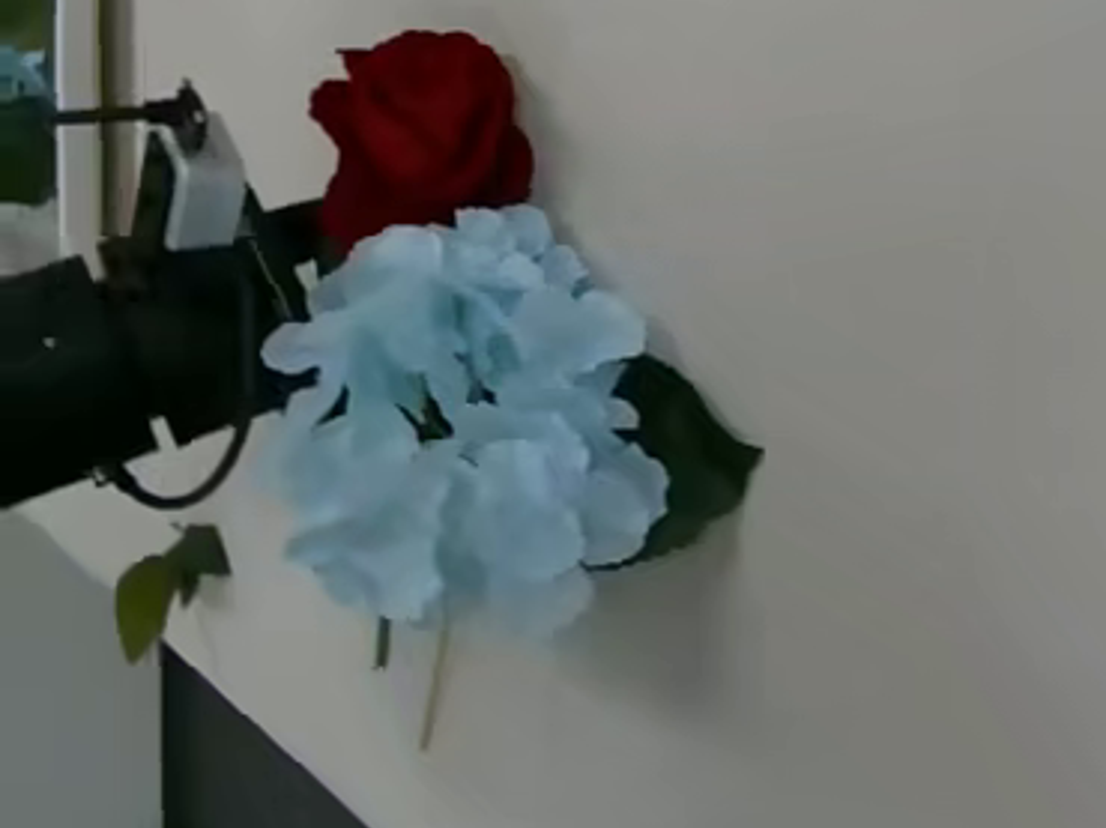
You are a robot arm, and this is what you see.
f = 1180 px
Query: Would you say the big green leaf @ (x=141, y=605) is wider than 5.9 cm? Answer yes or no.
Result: no
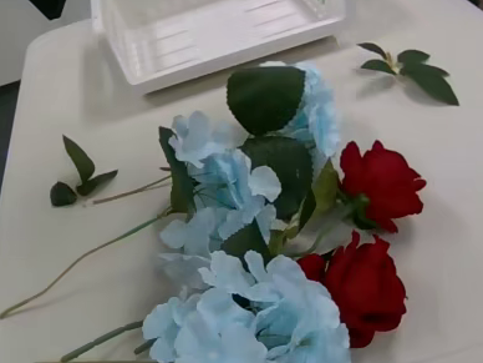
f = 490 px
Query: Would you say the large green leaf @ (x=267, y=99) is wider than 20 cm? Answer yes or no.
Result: no
